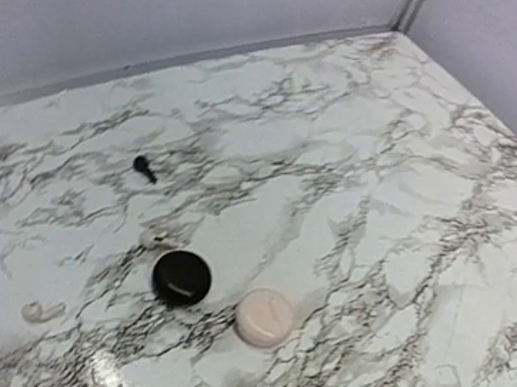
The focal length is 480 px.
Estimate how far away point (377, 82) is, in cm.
68.2
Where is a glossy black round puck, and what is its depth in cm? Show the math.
Location: (183, 280)
Endpoints: (153, 278), (210, 278)
Size in the image = 210 - 153 = 57 px
Actual size ~ 4.7 cm
Distance from the camera = focal length * actual size / size in the image = 480 * 4.7 / 57 = 39.6 cm
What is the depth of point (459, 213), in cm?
54.0
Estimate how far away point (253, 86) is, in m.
0.602
